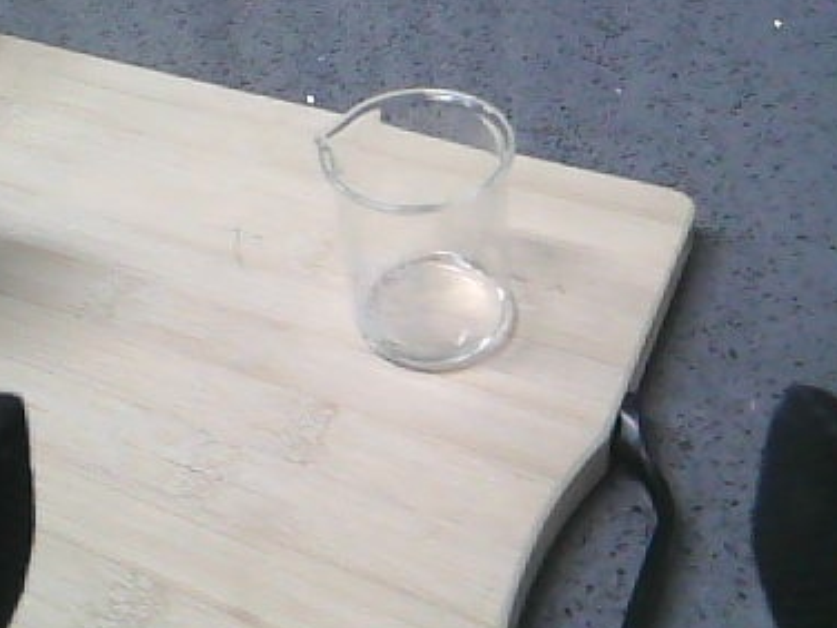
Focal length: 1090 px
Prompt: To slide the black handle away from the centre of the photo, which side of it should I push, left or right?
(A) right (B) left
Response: (B) left

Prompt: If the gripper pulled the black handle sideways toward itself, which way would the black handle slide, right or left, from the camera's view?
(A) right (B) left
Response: (B) left

